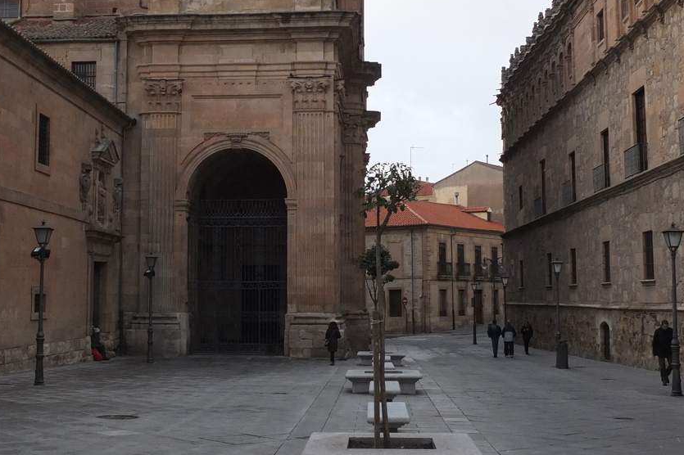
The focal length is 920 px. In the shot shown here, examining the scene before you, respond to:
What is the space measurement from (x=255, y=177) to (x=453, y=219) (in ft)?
115

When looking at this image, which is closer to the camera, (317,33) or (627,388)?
(627,388)

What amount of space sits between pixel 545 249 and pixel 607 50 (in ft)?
36.2

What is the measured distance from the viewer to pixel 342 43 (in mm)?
29862

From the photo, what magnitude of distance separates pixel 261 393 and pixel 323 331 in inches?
442

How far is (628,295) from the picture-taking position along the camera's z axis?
26.3 metres

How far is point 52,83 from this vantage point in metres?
22.5

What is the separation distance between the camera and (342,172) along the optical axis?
3463 centimetres

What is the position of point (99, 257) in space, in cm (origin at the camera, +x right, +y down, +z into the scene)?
(-708, 87, 2636)

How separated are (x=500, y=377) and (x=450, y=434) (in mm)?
13747

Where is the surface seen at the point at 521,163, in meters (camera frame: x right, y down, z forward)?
(8.13, -2.95, 42.41)

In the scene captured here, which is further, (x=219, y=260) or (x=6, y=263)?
(x=219, y=260)

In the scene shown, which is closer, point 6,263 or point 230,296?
point 6,263

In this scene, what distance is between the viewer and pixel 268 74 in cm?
2849

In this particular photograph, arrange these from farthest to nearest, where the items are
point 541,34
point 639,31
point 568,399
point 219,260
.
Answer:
1. point 541,34
2. point 219,260
3. point 639,31
4. point 568,399

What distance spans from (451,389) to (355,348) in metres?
14.5

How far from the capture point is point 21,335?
2045 cm

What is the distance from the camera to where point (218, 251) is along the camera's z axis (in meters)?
29.8

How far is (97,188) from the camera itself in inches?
1027

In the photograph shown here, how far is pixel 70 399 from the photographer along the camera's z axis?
14297 mm

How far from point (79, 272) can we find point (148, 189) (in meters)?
4.69

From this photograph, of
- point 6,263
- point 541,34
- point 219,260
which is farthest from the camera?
point 541,34

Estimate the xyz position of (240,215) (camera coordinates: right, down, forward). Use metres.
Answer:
(-3.33, -0.39, 29.68)
